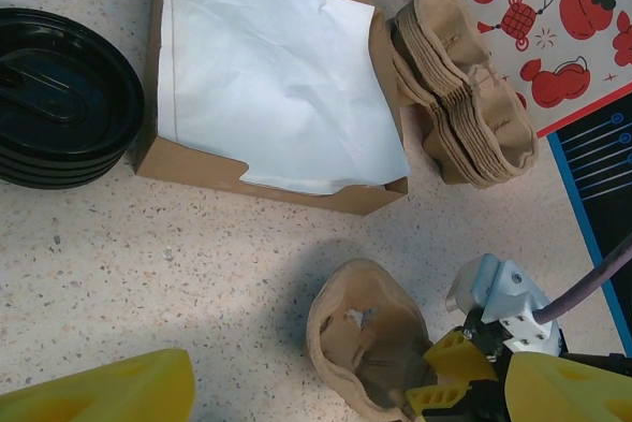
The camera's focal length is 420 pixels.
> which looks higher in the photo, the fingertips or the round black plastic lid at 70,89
the round black plastic lid at 70,89
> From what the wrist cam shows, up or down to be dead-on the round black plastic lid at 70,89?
up
